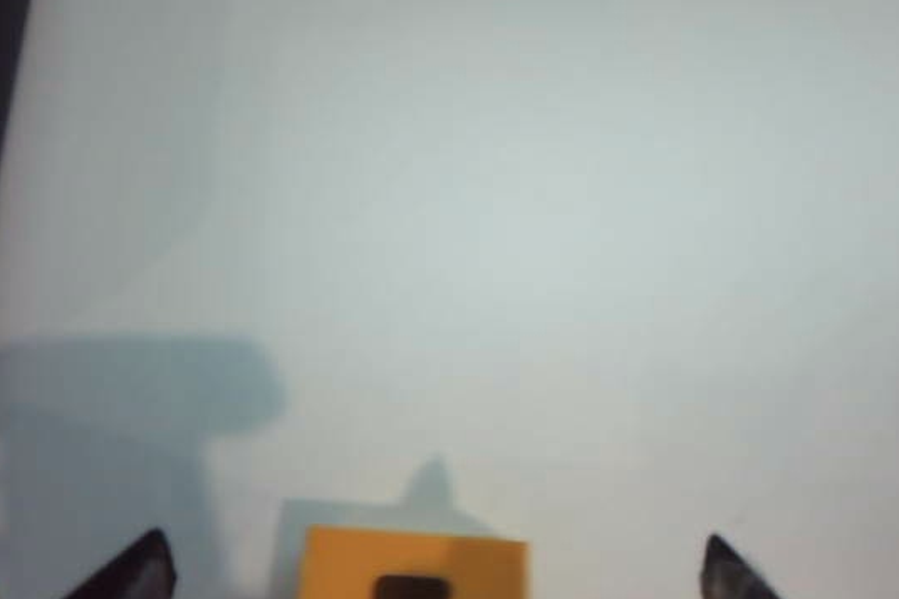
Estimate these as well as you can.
**how far is the E-topped yellow block at (383, 594) away from the gripper tips
Roughly is fine.**
84 millimeters

